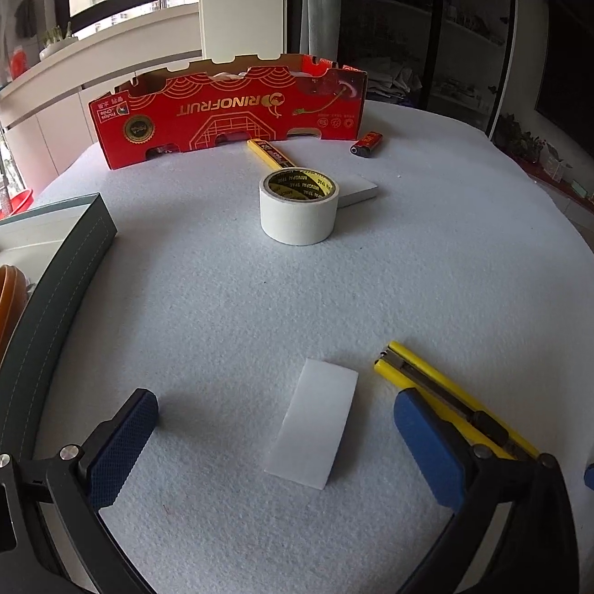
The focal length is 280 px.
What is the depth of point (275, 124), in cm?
24.8
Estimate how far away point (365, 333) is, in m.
0.13
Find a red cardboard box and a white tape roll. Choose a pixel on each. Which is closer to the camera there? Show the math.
Red cardboard box: pixel (231, 114), depth ~ 23.1 cm
White tape roll: pixel (298, 206), depth ~ 14.2 cm
Compare the depths: 14.2 < 23.1
Answer: white tape roll
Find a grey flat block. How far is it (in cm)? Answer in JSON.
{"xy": [357, 188], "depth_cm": 18.8}
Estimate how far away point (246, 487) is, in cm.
9.2
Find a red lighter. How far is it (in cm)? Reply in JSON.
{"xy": [366, 144], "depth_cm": 24.4}
